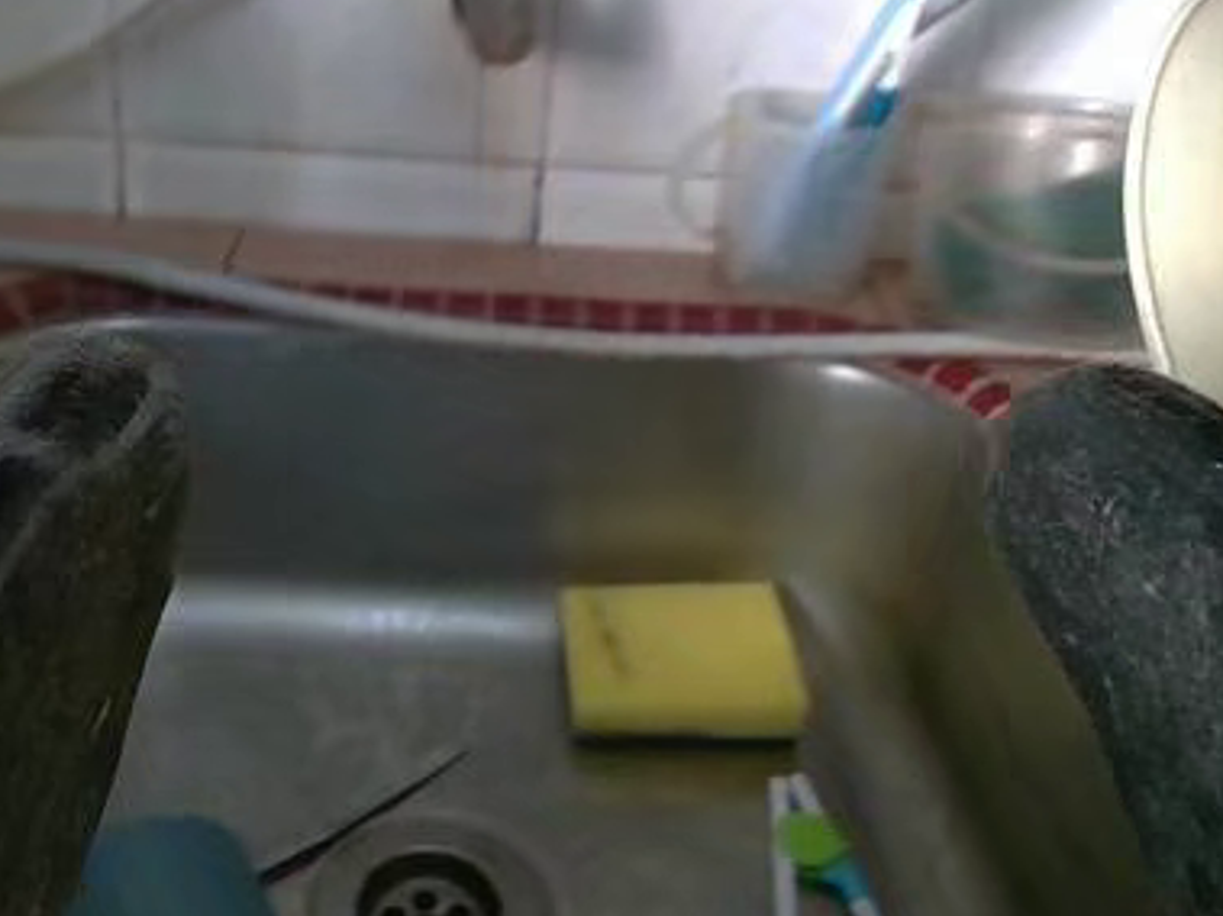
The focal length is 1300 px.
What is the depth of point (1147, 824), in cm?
8.3
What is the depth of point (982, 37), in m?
0.581
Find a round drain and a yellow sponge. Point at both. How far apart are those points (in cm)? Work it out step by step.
Round drain: at (424, 911), depth ~ 45.4 cm
Yellow sponge: at (663, 656), depth ~ 53.2 cm
Offset across the image ~ 11.6 cm
Depth offset = 53.2 - 45.4 = 7.8 cm
Straight-line distance = sqrt(offset across the image**2 + depth offset**2) = sqrt(11.6**2 + 7.8**2) = 14.0 cm
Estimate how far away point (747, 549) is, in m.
0.565
